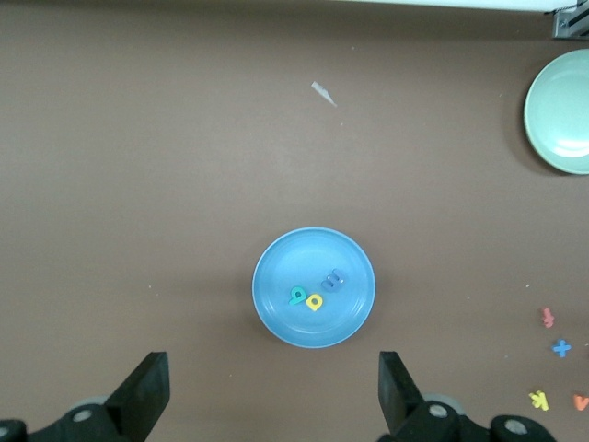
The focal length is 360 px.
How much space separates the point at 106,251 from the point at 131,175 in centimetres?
13.3

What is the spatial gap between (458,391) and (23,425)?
2.186 ft

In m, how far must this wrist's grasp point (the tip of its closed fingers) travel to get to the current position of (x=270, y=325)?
0.424

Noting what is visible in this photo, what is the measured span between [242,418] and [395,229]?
41.2 cm

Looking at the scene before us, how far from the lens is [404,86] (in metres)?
0.587

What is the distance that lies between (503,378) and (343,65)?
599mm

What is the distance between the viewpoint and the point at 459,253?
60.2cm

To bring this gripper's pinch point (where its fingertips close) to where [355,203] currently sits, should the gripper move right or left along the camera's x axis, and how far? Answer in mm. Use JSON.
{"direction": "right", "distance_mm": 107}

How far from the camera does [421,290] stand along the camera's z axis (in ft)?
1.979

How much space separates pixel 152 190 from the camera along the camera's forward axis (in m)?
0.583

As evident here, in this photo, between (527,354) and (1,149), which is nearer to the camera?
(1,149)

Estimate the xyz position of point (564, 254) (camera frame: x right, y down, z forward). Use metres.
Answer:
(0.460, 0.051, 0.607)

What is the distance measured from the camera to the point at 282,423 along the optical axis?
606mm

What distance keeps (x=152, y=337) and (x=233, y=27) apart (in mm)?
528

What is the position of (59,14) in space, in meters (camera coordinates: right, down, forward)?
(-0.380, -0.337, 0.566)

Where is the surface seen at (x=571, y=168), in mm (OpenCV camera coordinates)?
(457, -93, 588)

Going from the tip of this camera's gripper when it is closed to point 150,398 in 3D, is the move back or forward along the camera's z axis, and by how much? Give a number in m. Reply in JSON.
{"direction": "back", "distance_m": 0.033}

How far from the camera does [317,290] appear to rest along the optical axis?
591 millimetres

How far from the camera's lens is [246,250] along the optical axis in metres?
0.592

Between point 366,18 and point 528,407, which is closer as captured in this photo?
point 366,18

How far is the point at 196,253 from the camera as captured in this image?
1.935 feet

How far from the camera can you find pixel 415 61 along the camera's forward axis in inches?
23.04

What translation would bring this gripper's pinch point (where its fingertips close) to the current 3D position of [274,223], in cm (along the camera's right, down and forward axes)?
(-2.7, -6.5, 42.7)

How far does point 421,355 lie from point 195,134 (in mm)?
531
